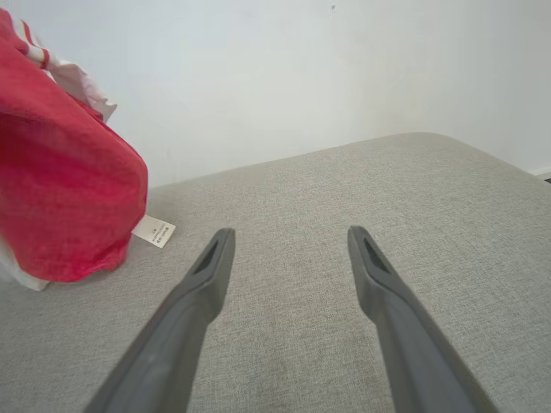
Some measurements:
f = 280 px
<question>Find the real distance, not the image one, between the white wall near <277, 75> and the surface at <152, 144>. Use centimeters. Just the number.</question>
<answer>29.2</answer>
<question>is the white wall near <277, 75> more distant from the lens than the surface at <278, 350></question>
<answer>yes</answer>
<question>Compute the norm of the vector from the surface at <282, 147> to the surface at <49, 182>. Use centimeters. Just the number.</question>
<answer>46.4</answer>
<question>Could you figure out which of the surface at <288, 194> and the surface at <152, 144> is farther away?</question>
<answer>surface at <152, 144></answer>
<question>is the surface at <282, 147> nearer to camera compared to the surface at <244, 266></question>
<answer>no</answer>
